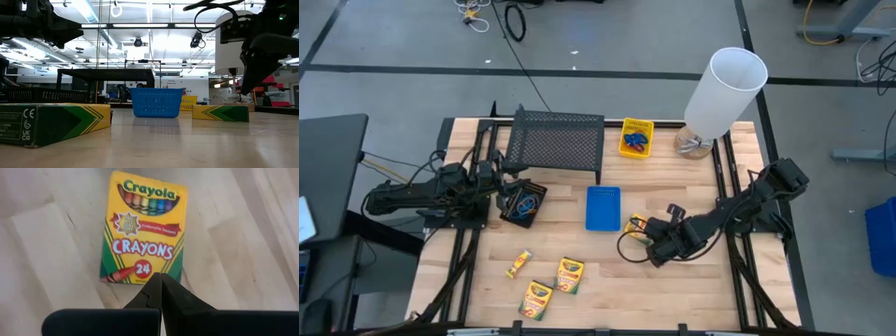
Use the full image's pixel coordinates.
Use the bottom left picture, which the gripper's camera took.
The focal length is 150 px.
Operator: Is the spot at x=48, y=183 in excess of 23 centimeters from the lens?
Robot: no
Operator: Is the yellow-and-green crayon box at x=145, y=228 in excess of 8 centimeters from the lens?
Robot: yes
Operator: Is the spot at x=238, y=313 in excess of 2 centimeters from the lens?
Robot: yes
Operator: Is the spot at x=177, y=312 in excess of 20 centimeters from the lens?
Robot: no
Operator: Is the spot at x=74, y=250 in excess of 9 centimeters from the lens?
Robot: yes
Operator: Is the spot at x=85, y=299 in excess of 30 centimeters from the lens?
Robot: no
